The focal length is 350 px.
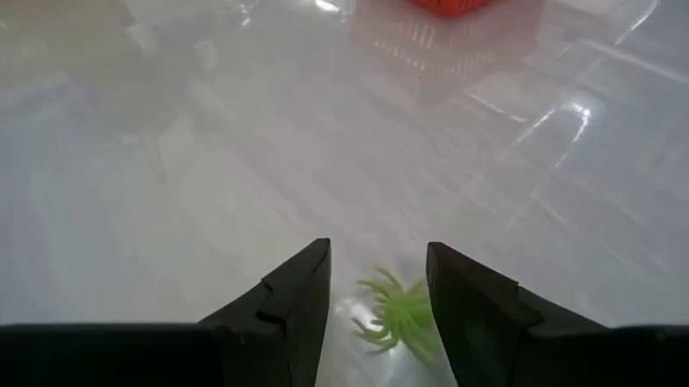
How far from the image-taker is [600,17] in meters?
0.231

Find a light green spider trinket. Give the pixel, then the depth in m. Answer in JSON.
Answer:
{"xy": [402, 319], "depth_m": 0.117}

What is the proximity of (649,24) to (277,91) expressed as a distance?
244 mm

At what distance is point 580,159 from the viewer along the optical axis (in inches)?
6.21

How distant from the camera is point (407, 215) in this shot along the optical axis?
0.466ft

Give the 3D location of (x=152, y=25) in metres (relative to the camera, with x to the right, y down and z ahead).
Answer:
(-0.135, -0.115, 0.235)

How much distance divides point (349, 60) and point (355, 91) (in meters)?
0.029

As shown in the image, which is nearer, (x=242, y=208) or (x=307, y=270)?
(x=307, y=270)

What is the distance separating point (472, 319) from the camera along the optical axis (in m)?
0.073

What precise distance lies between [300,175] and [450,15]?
0.162 metres

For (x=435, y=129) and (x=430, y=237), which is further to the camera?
(x=435, y=129)

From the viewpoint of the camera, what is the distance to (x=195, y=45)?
0.713ft

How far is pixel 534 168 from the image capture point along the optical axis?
15.6cm

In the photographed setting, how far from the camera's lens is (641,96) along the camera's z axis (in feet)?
0.602

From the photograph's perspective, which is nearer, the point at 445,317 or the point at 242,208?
the point at 445,317

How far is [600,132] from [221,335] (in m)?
0.193

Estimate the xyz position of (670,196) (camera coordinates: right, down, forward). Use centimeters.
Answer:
(13.4, 0.1, 14.5)

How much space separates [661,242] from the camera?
0.132m
